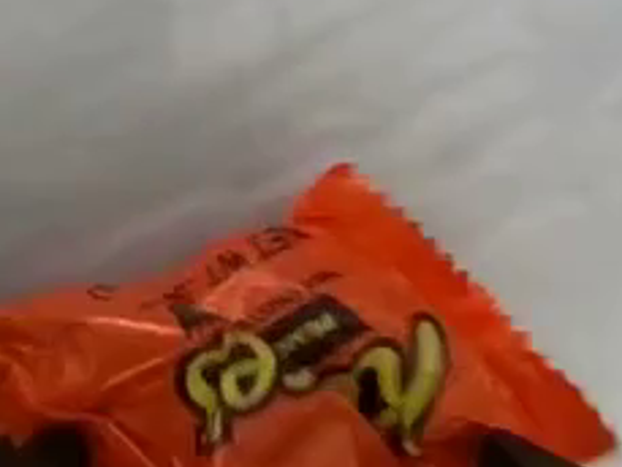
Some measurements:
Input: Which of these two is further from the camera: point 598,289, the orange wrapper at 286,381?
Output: Point 598,289
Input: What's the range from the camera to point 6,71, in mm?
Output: 104 millimeters
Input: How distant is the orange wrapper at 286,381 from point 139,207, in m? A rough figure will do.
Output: 0.03 meters
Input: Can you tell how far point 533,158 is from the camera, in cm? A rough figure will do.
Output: 13 centimeters
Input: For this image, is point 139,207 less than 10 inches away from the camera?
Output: Yes
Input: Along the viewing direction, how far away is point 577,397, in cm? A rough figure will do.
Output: 11 centimeters
